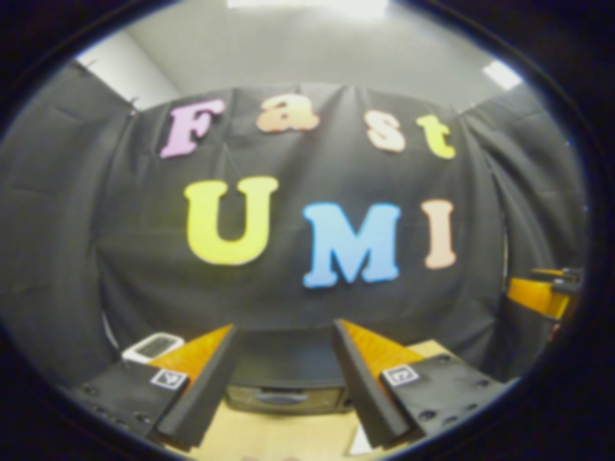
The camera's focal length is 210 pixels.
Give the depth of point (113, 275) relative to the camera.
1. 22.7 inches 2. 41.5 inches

1

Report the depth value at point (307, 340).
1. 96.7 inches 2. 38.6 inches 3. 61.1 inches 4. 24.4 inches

4

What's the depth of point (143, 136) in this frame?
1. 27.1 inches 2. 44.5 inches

1

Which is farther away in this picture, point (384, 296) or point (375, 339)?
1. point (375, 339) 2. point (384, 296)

2

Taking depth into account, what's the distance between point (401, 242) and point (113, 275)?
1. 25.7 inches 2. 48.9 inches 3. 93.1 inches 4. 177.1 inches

2

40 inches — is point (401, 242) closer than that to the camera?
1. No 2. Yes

2

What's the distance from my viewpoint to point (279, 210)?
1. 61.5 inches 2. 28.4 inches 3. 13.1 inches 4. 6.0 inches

2

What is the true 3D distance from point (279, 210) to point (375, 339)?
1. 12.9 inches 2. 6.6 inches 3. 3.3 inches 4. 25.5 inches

4

